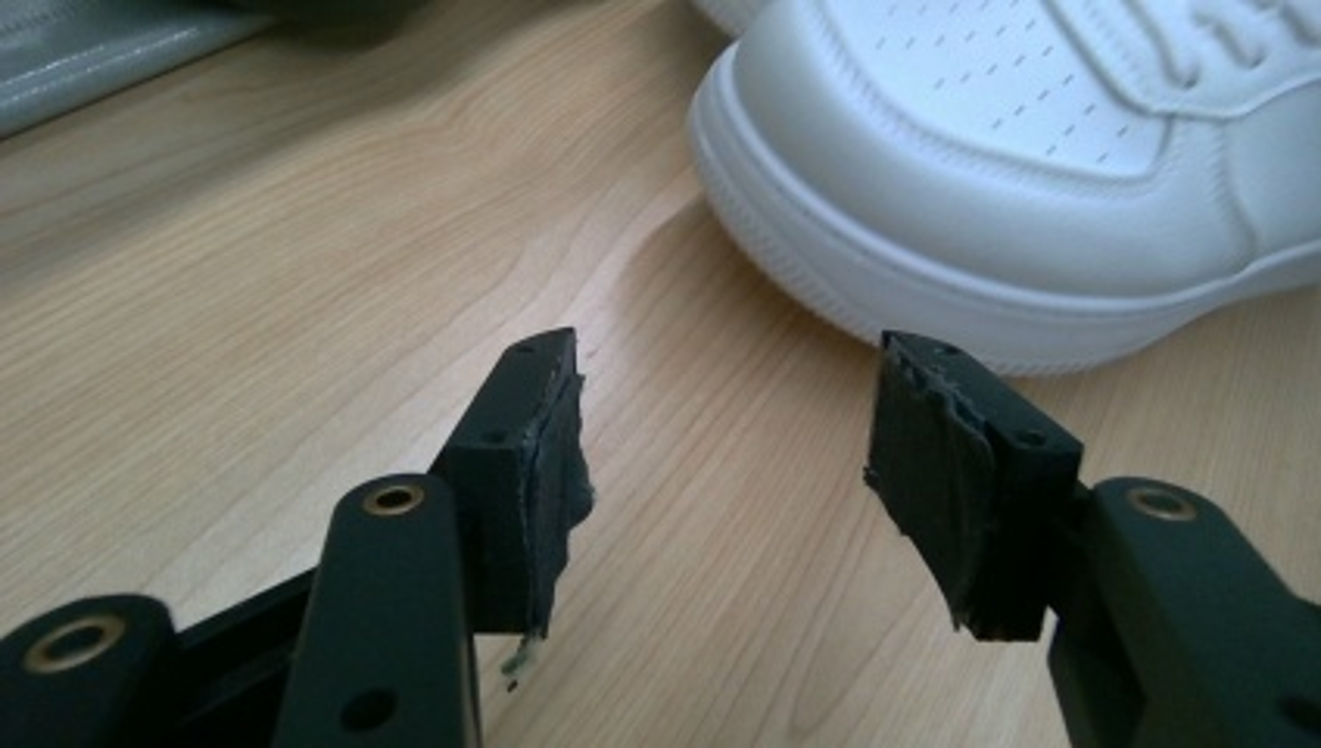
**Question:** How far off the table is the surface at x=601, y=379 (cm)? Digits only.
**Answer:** 0.0

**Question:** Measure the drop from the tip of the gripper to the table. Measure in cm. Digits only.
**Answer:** 6.3

